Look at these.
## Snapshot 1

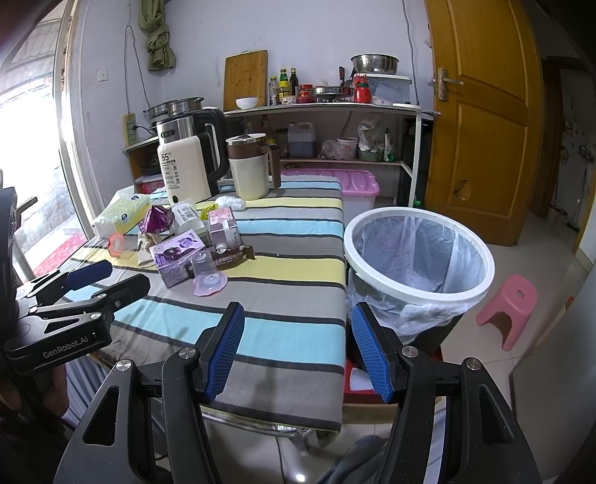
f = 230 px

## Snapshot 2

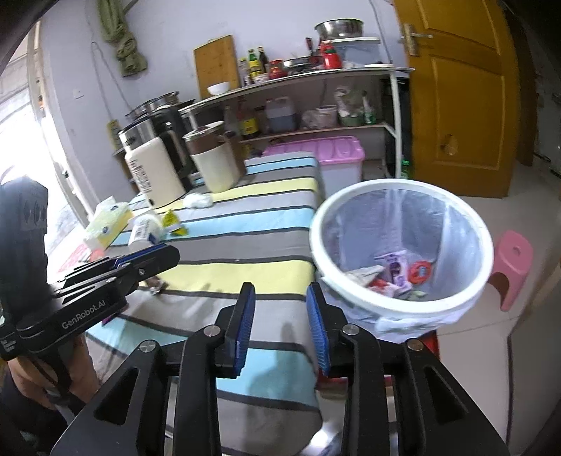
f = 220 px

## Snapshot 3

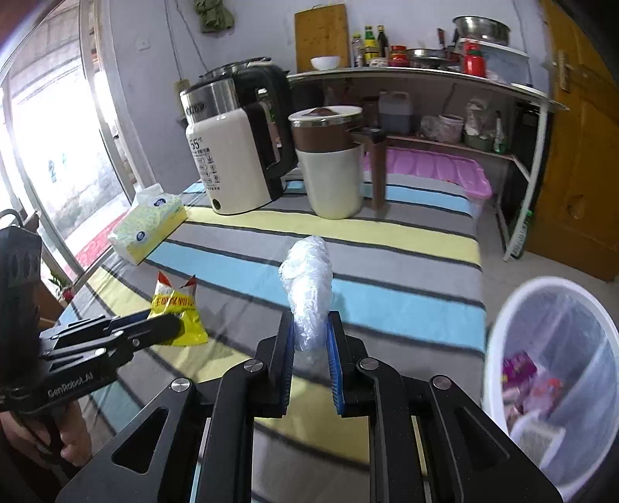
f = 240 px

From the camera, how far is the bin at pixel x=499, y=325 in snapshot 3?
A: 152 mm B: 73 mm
A
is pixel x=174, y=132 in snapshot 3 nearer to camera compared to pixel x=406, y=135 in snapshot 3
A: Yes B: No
B
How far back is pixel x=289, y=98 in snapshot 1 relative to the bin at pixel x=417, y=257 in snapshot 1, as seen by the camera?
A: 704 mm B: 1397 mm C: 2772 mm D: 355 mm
A
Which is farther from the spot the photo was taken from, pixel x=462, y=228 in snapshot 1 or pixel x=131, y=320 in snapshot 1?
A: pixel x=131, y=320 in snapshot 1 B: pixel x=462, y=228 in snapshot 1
B
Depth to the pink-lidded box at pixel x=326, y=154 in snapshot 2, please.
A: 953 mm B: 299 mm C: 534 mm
A
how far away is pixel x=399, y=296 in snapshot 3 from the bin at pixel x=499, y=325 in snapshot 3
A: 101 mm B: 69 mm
A
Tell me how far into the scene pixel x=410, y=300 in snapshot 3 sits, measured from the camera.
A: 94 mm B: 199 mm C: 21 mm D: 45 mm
B
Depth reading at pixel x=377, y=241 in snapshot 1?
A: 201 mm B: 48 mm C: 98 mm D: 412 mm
D
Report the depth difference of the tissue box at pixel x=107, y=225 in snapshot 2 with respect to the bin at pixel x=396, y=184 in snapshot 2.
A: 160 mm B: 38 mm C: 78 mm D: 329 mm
C
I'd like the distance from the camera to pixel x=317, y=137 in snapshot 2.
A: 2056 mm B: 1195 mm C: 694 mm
B
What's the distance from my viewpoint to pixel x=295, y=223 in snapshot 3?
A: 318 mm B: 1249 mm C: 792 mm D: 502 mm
A
